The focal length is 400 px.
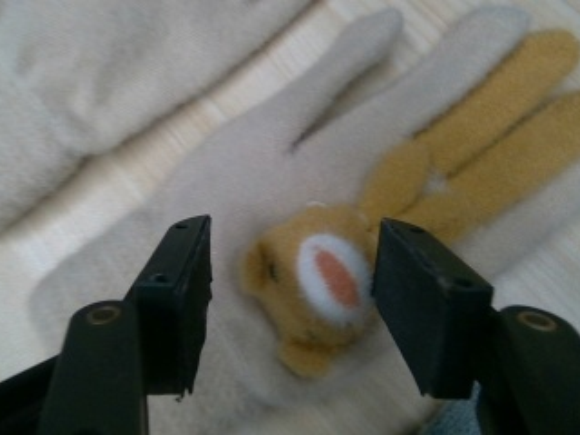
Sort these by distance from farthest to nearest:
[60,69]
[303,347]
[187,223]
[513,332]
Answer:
1. [60,69]
2. [303,347]
3. [187,223]
4. [513,332]

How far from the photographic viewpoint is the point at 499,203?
0.439ft

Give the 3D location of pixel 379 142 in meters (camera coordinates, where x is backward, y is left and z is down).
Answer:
(-0.144, -0.032, -0.027)

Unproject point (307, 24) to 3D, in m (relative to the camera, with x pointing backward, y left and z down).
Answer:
(-0.154, -0.006, -0.075)

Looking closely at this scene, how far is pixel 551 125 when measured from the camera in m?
0.139

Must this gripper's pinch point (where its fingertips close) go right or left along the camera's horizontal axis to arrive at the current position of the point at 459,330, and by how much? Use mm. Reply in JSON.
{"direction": "right", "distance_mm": 30}

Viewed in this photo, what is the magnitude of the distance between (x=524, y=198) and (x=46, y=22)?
7.36 inches

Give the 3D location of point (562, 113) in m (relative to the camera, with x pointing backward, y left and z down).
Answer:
(-0.140, -0.091, -0.035)

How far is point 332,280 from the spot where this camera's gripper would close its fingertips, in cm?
1.7

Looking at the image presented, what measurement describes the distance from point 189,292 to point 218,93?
99mm

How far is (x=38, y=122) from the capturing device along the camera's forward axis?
0.135 meters

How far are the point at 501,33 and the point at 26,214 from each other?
0.190m

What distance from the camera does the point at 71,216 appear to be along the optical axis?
0.463 ft

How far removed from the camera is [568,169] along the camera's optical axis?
0.459ft

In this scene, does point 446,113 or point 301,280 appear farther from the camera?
point 446,113

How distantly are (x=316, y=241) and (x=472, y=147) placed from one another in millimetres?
66

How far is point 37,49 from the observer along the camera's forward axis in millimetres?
141

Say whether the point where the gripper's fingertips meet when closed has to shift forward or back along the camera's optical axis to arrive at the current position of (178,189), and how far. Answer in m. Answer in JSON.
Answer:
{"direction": "forward", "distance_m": 0.029}

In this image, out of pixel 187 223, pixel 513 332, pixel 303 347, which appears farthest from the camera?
pixel 303 347

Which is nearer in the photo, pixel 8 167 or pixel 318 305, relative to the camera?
pixel 318 305

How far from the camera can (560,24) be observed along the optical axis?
0.151m

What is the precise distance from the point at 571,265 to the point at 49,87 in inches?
7.51

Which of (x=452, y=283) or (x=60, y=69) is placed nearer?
(x=452, y=283)

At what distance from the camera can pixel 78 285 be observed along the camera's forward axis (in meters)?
0.124

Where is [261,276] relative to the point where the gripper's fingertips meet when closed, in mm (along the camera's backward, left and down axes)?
(-7, 7, 11)

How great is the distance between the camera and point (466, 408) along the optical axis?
10.4 cm

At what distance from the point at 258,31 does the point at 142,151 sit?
6.5 cm
